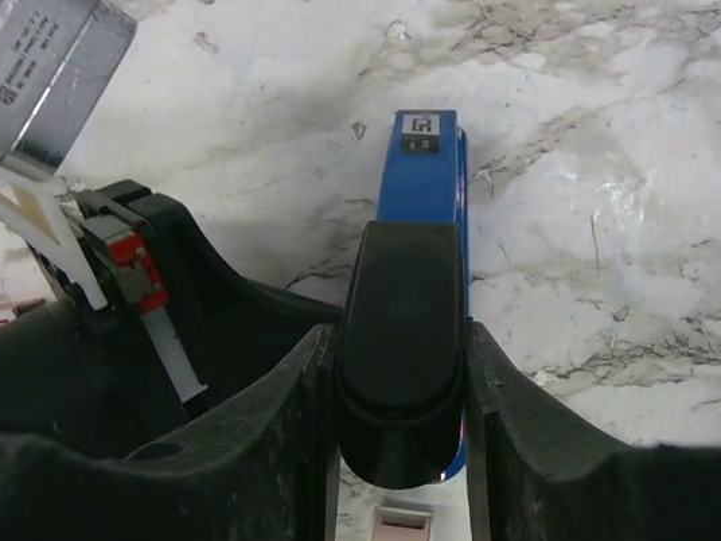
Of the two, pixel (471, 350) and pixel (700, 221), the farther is pixel (700, 221).
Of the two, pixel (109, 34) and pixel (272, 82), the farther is pixel (272, 82).
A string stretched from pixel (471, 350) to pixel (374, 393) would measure 2.2cm.
